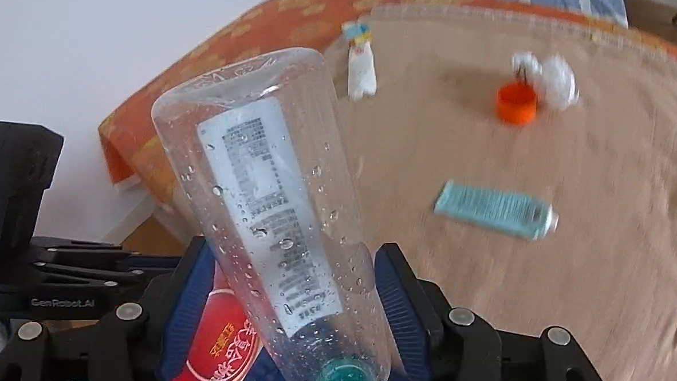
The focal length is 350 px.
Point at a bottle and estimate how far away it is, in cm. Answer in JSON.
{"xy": [248, 133], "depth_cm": 8.8}
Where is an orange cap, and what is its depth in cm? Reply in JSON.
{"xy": [516, 99], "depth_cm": 32.2}
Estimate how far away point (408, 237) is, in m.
0.281
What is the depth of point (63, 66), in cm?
71.4
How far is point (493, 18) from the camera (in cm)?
47.7
